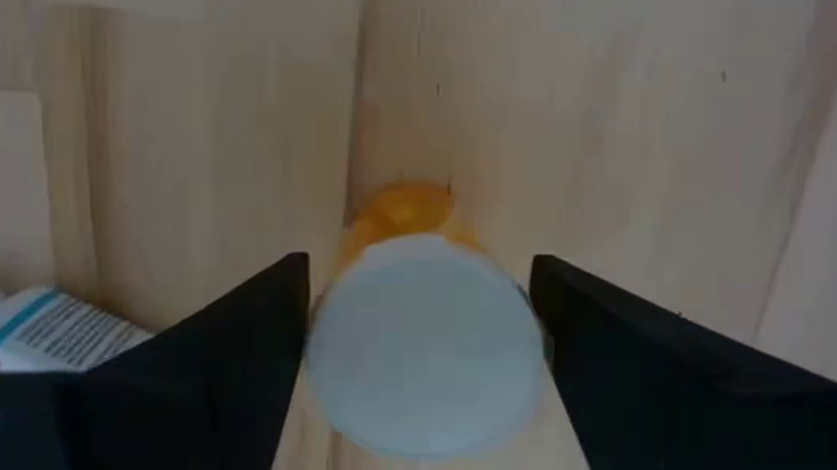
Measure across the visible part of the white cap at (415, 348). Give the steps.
Actual size ≈ 4.3 cm
Edge pixels: (325, 303), (534, 407)
Apparent size = √((534 − 325)² + (407 − 303)²) = 233 px
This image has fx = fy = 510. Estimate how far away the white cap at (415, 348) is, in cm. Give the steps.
Distance from the camera = focal length × actual size ÷ apparent size = 510 × 4.3 ÷ 233 = 9.4 cm
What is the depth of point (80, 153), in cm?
15.1
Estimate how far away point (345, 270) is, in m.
0.09
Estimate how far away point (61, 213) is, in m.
0.16
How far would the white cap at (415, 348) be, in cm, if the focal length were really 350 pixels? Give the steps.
Distance from the camera = focal length × actual size ÷ apparent size = 350 × 4.3 ÷ 233 = 6.5 cm
